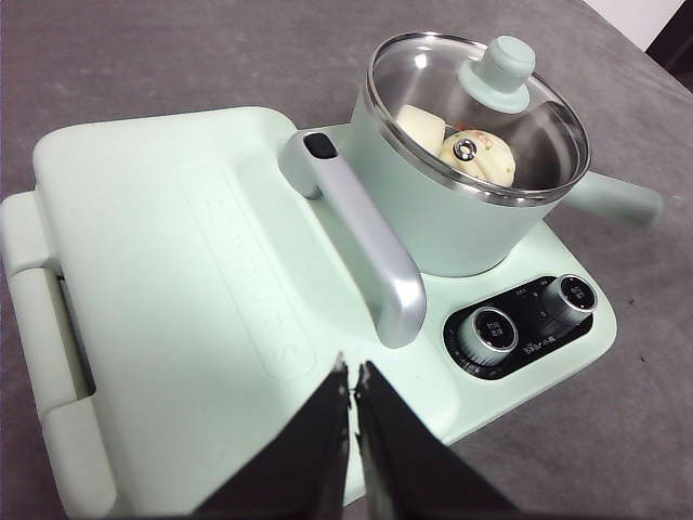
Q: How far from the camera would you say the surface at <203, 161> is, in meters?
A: ~0.306 m
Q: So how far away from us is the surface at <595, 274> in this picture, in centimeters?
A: ~48.4 cm
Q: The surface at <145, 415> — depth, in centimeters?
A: ~21.3 cm
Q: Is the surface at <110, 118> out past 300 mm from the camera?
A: yes
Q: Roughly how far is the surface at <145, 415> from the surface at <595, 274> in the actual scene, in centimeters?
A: ~42.6 cm
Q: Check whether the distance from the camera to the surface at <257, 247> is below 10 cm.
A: no
